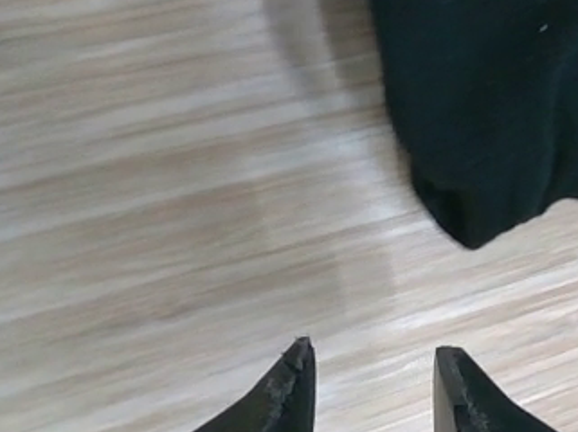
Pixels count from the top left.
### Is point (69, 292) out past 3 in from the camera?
Yes

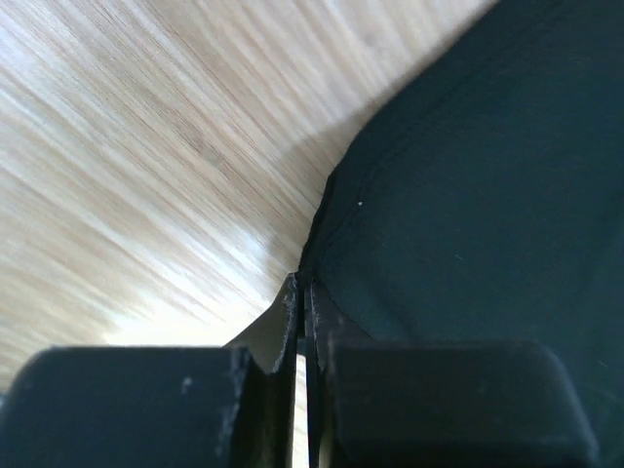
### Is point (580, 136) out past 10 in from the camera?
No

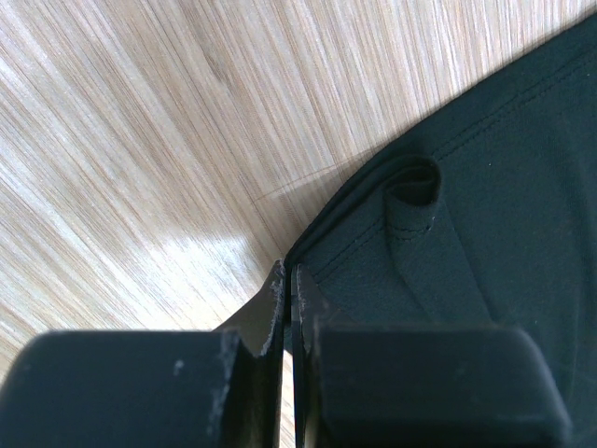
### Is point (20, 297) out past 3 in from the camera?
Yes

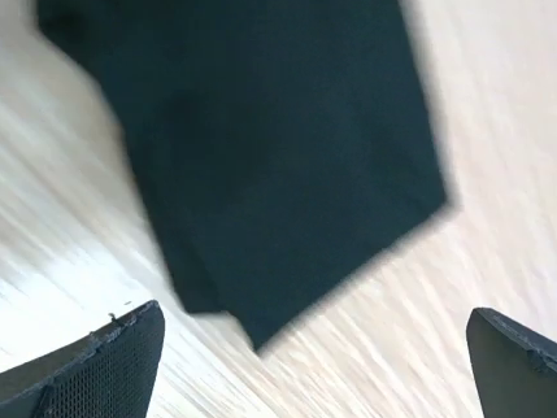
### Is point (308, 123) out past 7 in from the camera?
Yes

